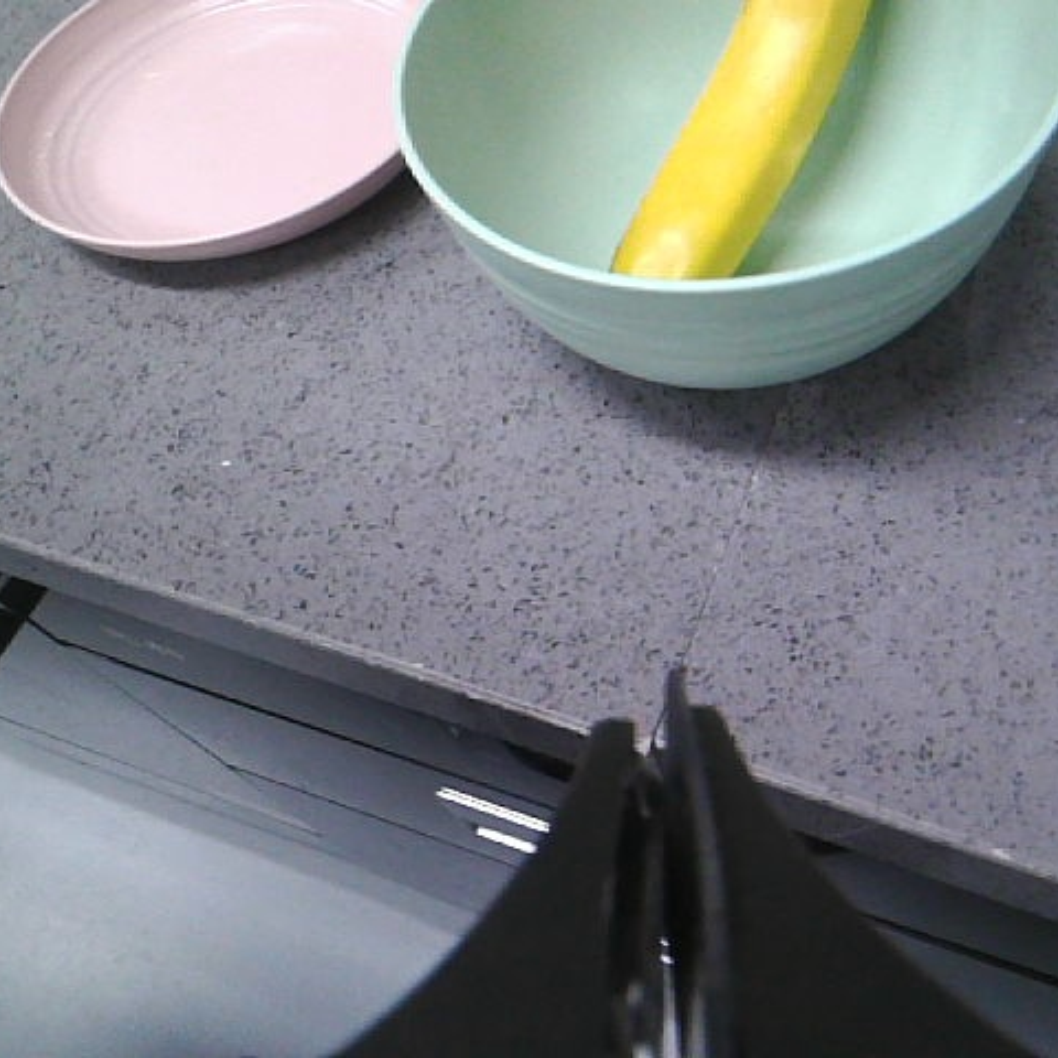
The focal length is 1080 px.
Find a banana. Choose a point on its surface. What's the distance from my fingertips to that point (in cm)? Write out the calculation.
Where the fingertips would meet: at (666, 801), depth ≈ 11.7 cm
Banana: at (746, 128), depth ≈ 34.3 cm
Forward = object depth − fingertip depth = 34.3 − 11.7 = 22.6 cm
Right of the fingertips ≈ 3.1 cm
Down from the fingertips ≈ -15.0 cm
Total distance = √(forward² + right² + down²) = √(22.6² + 3.1² + (-15.0)²) = 27.3 cm
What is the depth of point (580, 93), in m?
0.389
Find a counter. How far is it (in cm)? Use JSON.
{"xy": [721, 552], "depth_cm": 33.3}
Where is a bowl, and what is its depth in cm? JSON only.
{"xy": [823, 287], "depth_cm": 26.5}
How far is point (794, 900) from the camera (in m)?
0.078
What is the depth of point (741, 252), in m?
0.352
